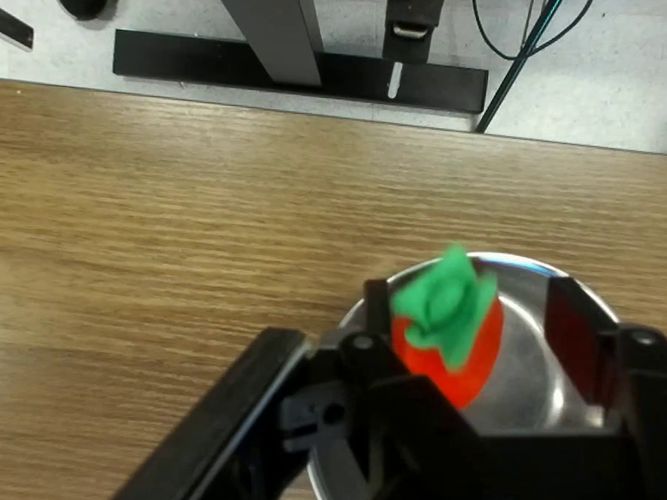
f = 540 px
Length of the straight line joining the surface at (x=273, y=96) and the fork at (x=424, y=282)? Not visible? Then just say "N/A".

N/A

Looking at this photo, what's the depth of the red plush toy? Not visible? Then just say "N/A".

0.193 m

